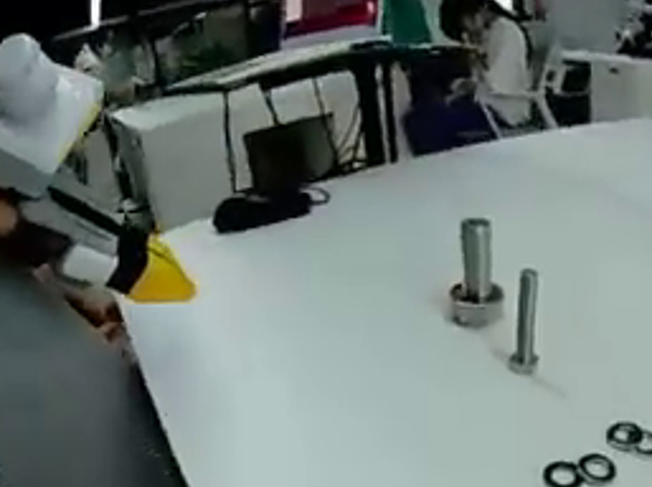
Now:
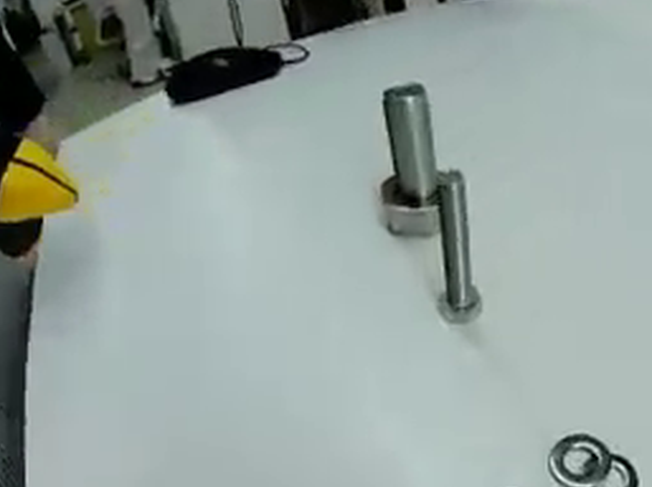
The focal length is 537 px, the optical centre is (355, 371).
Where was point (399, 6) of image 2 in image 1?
[386, 156]
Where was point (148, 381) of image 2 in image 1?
[300, 422]
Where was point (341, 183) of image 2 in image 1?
[402, 292]
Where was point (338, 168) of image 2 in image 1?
[396, 281]
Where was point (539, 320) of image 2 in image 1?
[575, 368]
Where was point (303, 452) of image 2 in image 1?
[447, 451]
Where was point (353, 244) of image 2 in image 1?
[423, 333]
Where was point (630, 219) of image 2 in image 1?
[616, 307]
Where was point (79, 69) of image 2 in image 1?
hidden
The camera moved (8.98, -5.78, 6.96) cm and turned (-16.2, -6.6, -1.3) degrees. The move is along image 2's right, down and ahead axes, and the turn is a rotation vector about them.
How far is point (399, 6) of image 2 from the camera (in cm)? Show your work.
In image 1: (386, 156)
Lens distortion: too large to triangulate
Depth by eye ~ 71.9 cm
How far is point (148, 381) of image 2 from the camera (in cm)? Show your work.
In image 1: (300, 422)
Lens distortion: too large to triangulate
Depth by eye ~ 21.1 cm
